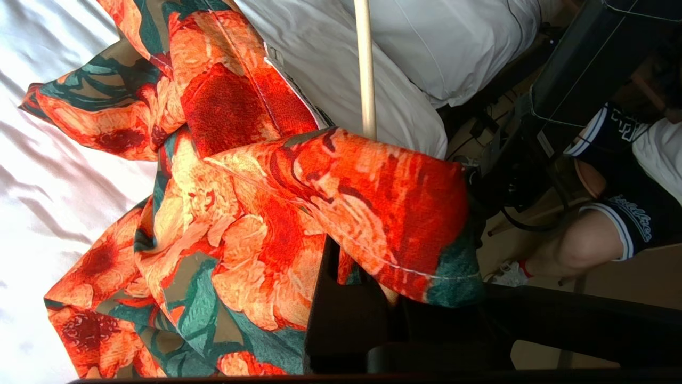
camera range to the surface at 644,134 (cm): 94
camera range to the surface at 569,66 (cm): 32
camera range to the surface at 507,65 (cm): 123
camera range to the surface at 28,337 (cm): 29
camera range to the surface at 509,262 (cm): 129
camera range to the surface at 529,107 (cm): 37
